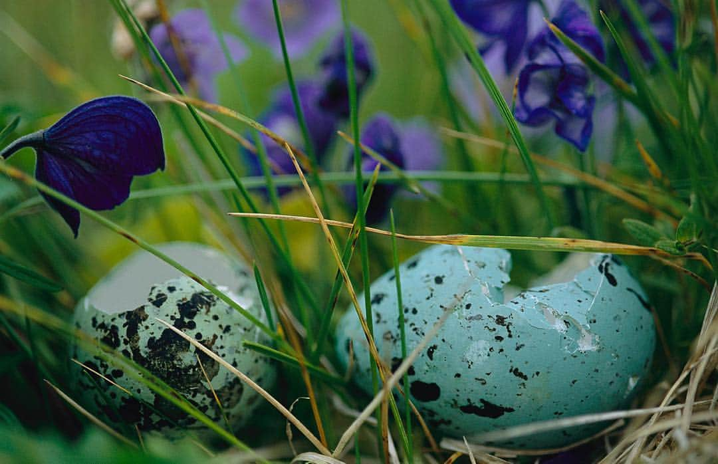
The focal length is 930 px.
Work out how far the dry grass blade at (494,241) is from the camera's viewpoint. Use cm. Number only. 20.8
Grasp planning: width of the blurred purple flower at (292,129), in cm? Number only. 2.3
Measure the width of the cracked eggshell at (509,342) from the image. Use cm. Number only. 4.3
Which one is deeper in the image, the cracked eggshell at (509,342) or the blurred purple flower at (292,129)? blurred purple flower
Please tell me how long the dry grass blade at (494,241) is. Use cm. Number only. 10.6
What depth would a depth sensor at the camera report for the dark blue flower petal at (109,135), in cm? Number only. 20.9
